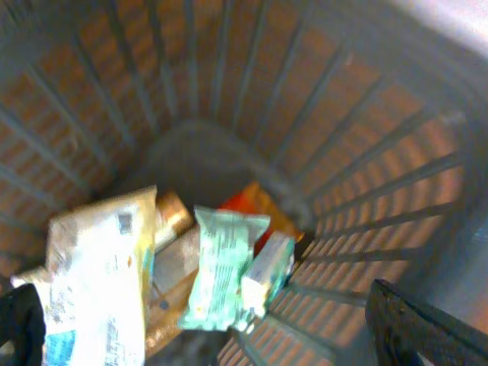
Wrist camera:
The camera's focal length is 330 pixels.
Would a small move of the gripper to the camera's left take it farther from the white-and-blue packet at column 99, row 280? Answer: No.
Name the side of the crinkled pale green packet at column 220, row 266 where the white-and-blue packet at column 99, row 280 is, right or left. Answer: Left.
